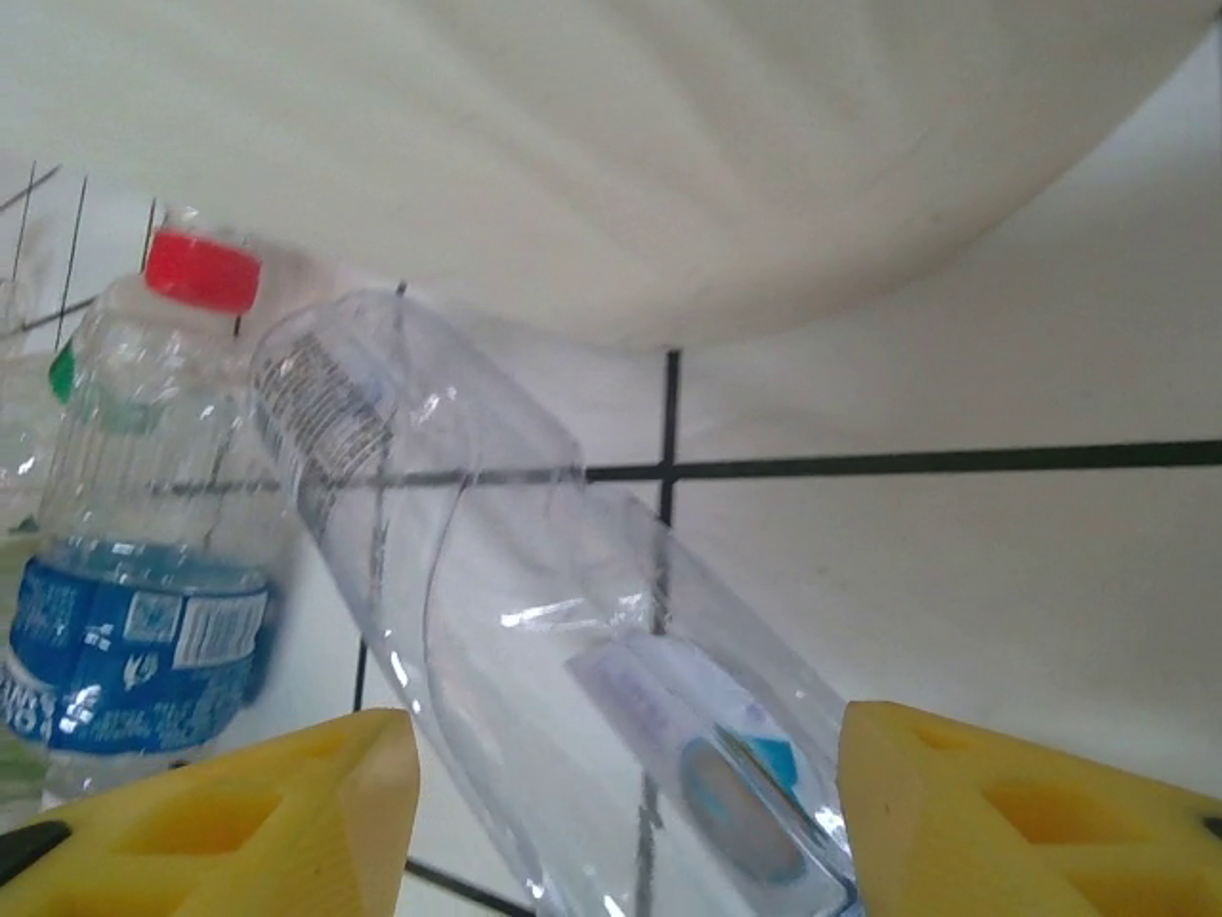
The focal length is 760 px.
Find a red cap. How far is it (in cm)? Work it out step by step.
Pixel: (203, 272)
Opposite edges: (194, 304), (212, 239)
Size in pixels = √((212 − 194)² + (304 − 239)²) = 67 px
Real size ≈ 2.1 cm
Depth = focal length × real size ÷ size in pixels = 760 × 2.1 ÷ 67 = 23.8 cm
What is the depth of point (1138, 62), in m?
0.112
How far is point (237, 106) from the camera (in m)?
0.079
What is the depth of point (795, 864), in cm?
13.5
